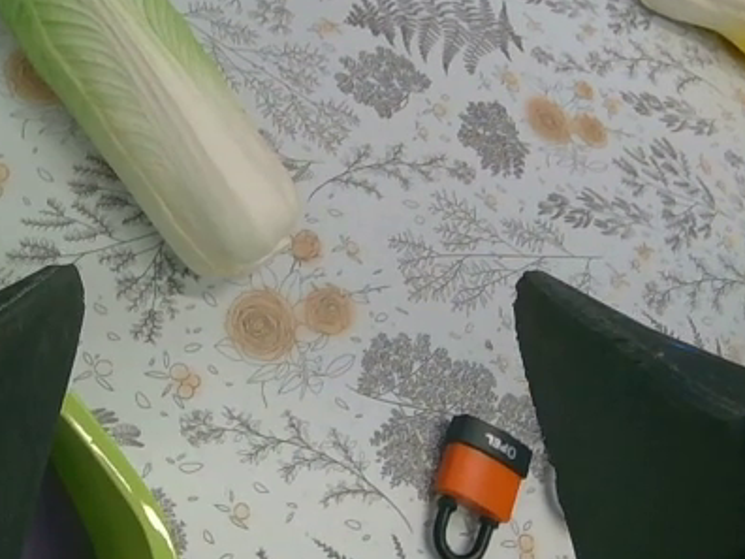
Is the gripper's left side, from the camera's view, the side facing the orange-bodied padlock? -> No.
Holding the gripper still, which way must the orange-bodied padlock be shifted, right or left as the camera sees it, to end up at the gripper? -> Left.
